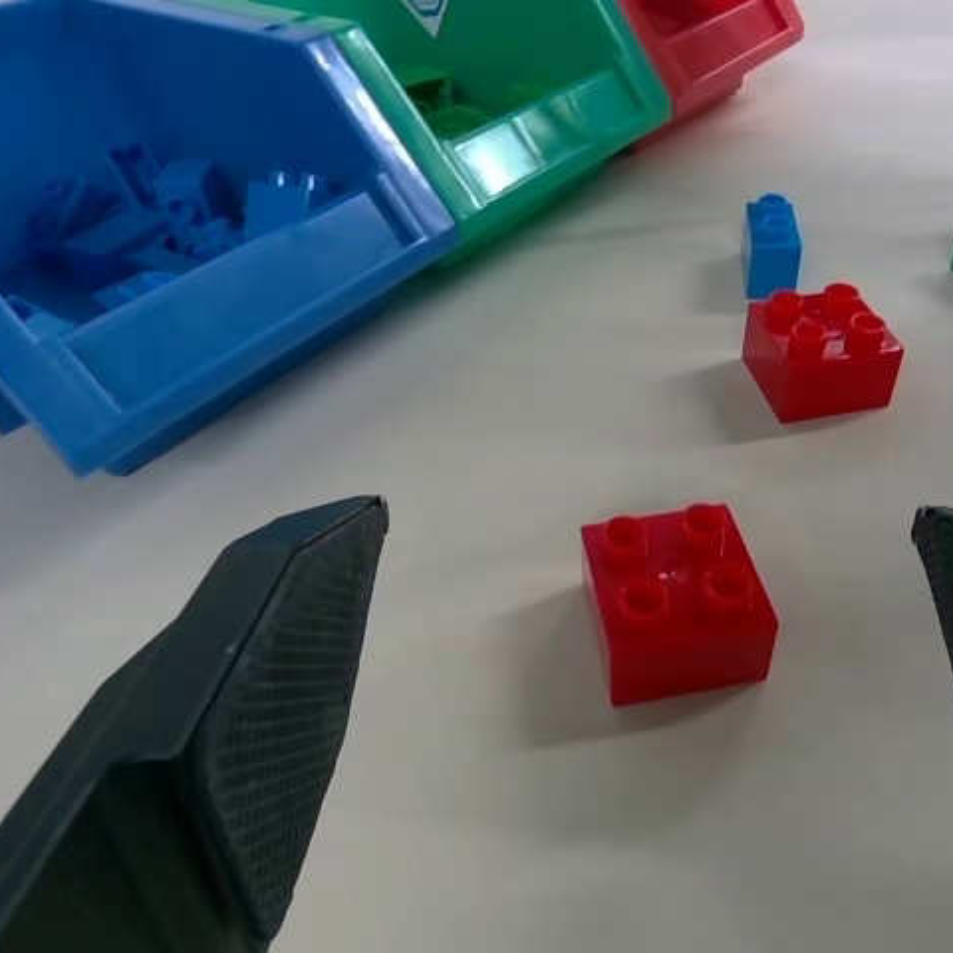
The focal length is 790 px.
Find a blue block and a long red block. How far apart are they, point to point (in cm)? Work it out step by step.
Blue block: at (771, 237), depth: about 24.5 cm
Long red block: at (687, 620), depth: about 14.6 cm
Difference across the image: about 10.9 cm
Depth difference = 24.5 - 14.6 = 9.9 cm
Total distance = sqrt(difference across the image^2 + depth difference^2) = sqrt(10.9^2 + 9.9^2) = 14.7 cm
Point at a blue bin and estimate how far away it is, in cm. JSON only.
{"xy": [149, 306], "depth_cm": 18.6}
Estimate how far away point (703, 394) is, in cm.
22.2
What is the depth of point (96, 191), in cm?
26.6
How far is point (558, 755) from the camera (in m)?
0.144
